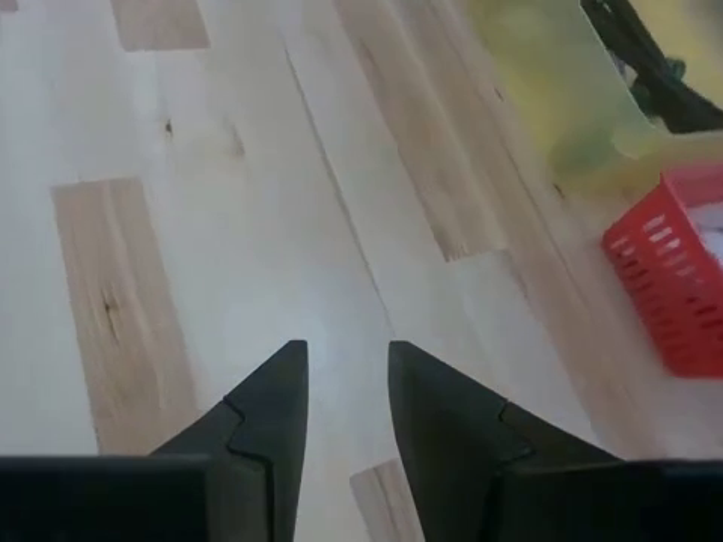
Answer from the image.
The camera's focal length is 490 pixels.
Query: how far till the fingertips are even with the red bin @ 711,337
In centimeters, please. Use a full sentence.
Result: Ignoring sideways offset, the red bin @ 711,337 is ahead of the fingertips along the gripper's pointing direction by 12.0 cm.
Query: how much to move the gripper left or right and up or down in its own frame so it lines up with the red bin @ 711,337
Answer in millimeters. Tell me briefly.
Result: Move the gripper 193 mm right and 59 mm down.
